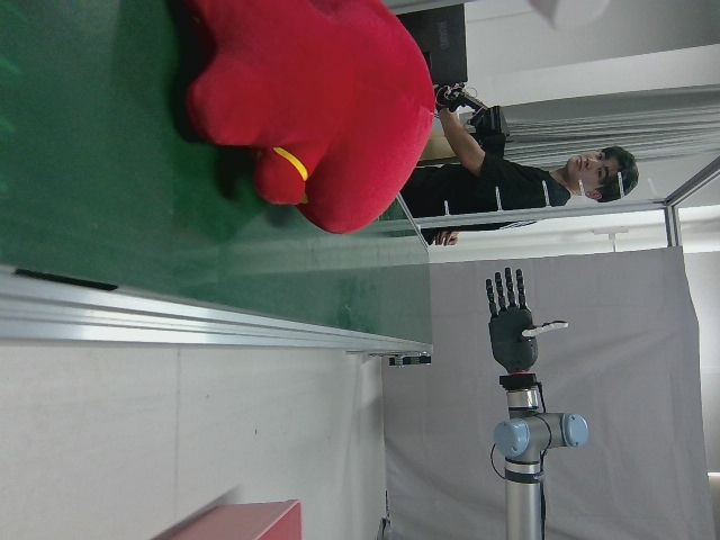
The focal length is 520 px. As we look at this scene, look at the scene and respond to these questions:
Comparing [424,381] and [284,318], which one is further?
[424,381]

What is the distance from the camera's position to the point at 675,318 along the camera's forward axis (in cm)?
153.3

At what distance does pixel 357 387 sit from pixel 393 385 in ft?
1.13

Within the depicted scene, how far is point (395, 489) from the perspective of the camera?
168.8cm

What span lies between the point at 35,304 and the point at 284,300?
0.20m

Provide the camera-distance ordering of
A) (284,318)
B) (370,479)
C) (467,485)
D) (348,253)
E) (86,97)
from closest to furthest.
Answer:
(86,97), (284,318), (348,253), (370,479), (467,485)

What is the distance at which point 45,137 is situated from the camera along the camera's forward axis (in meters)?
0.16

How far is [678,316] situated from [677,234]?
0.815ft

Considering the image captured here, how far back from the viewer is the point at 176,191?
234mm

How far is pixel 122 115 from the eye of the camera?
0.20 meters

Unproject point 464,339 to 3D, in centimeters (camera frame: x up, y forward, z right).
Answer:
(-22.2, 166.9, 32.7)

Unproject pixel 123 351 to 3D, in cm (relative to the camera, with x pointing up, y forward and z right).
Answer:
(-7.8, 49.8, -23.0)

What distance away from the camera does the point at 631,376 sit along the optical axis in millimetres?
1538

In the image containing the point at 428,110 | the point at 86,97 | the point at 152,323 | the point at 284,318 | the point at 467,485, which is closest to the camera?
the point at 86,97

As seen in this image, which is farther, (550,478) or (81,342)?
(550,478)

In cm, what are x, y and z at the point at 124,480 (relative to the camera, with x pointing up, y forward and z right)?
(-19.8, 48.7, -22.4)

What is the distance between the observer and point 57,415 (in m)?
0.42

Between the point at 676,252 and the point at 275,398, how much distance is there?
52.09 inches

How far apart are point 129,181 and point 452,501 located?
1667 mm

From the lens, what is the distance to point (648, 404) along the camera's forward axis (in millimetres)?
1518

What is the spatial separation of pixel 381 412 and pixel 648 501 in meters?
0.81

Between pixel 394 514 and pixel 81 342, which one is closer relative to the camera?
pixel 81 342

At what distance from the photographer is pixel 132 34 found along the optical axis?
0.21 m
